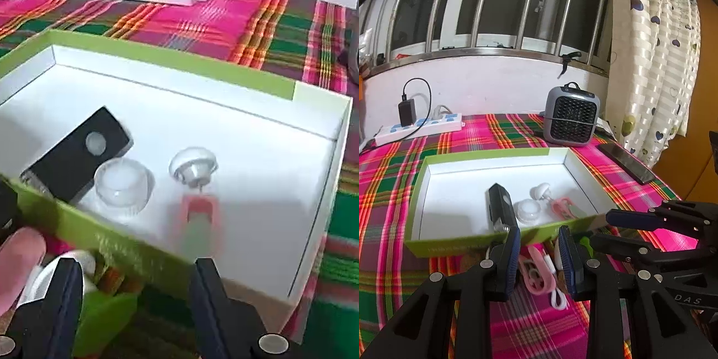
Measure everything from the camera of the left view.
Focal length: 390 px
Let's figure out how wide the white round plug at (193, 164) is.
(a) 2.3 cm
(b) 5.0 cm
a
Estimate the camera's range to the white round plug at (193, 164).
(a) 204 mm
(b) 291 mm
a
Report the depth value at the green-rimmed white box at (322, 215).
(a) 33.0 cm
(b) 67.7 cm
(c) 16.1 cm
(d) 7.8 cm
c
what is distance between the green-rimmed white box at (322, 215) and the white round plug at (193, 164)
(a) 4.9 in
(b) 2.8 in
b
